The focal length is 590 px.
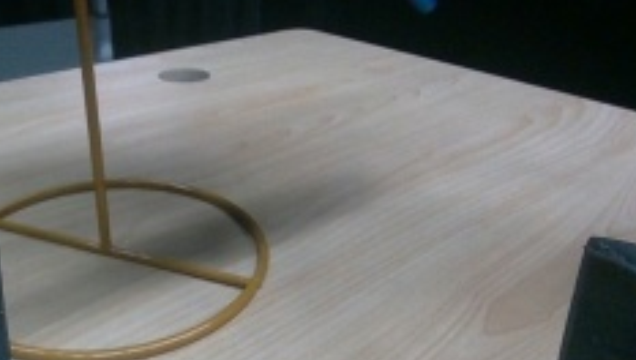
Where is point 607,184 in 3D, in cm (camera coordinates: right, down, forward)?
(18.4, 0.4, 41.4)

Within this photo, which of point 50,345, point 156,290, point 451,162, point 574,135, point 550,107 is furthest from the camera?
point 550,107

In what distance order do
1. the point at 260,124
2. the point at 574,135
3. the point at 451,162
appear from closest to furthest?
the point at 451,162 < the point at 260,124 < the point at 574,135

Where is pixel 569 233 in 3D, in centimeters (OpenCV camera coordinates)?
(13.6, 3.0, 34.7)

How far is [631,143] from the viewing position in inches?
19.29

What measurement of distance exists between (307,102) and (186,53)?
0.198m

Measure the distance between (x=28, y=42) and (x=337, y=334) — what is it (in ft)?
5.770

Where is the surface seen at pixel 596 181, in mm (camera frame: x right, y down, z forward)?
(178, 2, 416)

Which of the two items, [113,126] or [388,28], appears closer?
[113,126]

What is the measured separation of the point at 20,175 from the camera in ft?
1.158

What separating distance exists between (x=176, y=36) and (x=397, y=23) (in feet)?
4.036

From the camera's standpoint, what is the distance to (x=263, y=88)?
1.792ft

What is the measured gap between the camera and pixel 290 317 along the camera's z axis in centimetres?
25.3

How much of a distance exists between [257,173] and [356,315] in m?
0.151

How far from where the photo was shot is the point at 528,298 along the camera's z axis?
285mm

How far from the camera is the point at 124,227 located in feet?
1.007

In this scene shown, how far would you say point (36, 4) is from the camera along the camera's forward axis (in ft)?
6.211

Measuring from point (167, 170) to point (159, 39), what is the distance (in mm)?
2216

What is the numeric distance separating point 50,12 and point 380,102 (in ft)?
5.846

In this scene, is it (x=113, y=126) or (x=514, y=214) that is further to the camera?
(x=113, y=126)

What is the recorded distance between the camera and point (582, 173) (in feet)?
1.400

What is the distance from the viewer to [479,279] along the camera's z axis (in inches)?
11.63

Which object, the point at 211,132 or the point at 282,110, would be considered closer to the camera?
the point at 211,132
